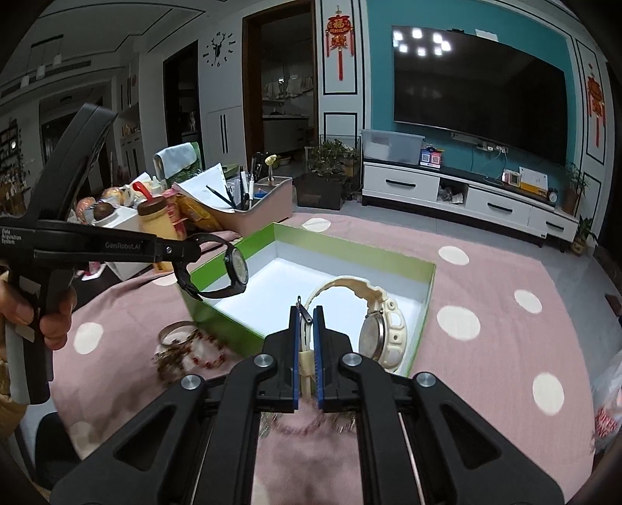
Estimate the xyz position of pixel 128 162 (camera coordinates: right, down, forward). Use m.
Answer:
(-3.101, -1.551, 3.078)

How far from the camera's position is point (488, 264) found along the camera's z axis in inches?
15.97

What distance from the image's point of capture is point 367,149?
170.2 centimetres

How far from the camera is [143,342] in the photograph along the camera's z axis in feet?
0.87

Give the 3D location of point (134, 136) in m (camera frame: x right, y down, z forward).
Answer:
(-2.751, -1.838, 2.722)

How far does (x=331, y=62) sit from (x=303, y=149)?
7.167 ft

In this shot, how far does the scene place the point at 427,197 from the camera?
1642 millimetres

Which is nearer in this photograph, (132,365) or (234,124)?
(132,365)

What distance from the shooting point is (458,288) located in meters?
0.35

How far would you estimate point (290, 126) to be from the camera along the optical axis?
3.36 m

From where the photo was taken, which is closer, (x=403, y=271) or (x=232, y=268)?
(x=232, y=268)

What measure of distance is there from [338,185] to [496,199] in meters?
1.26

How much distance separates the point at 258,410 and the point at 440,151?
201.5 cm

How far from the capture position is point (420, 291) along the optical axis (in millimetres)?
321

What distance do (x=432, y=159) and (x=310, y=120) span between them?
2.78m

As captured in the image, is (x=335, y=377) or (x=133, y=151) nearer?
(x=335, y=377)

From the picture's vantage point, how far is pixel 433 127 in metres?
1.57
